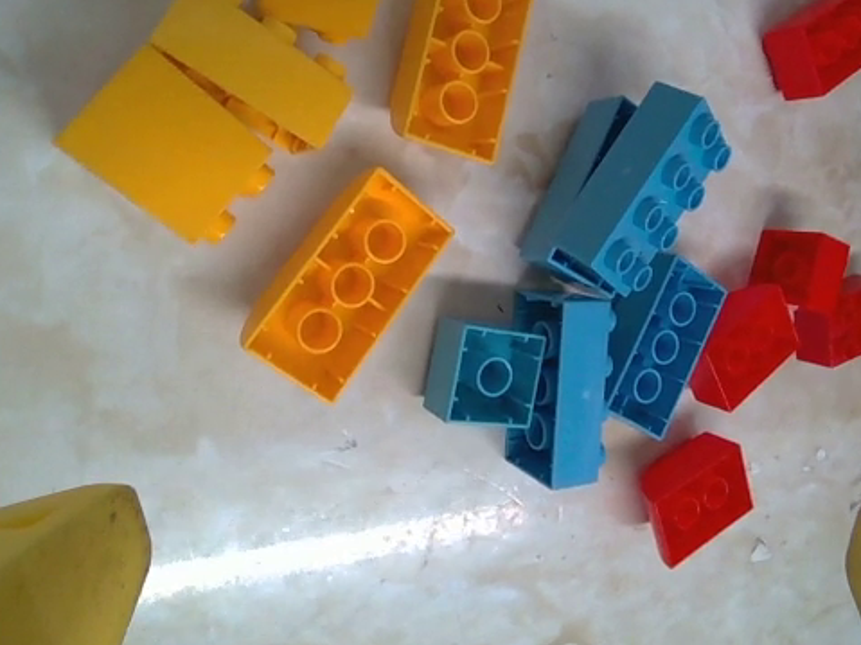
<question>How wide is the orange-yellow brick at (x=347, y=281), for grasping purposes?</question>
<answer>~3 cm</answer>
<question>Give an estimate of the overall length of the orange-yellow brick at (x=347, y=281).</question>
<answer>~6 cm</answer>
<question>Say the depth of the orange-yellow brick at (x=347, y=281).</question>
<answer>~21 cm</answer>
